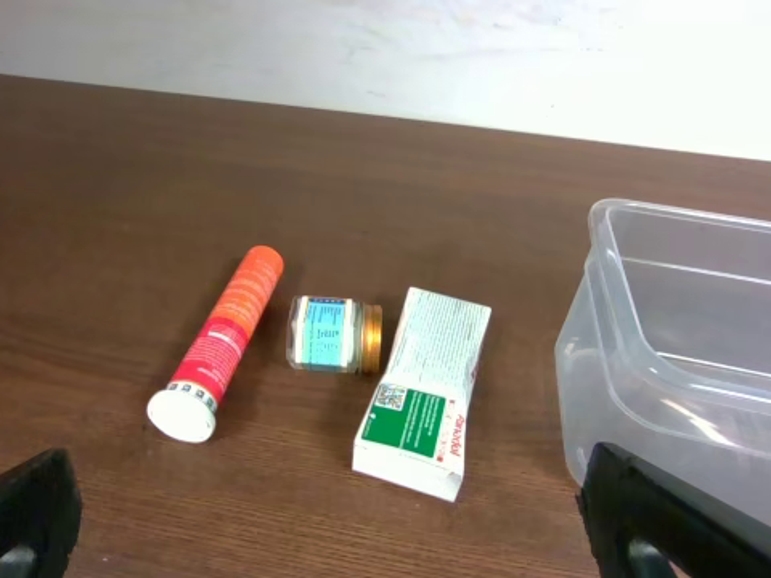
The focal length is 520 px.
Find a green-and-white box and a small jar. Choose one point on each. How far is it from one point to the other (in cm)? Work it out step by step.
Green-and-white box: pixel (426, 394), depth ≈ 25.9 cm
Small jar: pixel (334, 334), depth ≈ 28.3 cm
Gap in the image plane ≈ 5.3 cm
Depth gap = 28.3 − 25.9 = 2.4 cm
Straight-line distance = √(gap in the image plane² + depth gap²) = √(5.3² + 2.4²) = 5.8 cm
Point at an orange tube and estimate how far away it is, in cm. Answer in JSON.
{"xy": [222, 341], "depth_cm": 28.3}
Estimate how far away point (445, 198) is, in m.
0.468
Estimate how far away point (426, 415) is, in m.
0.250
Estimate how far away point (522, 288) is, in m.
0.377
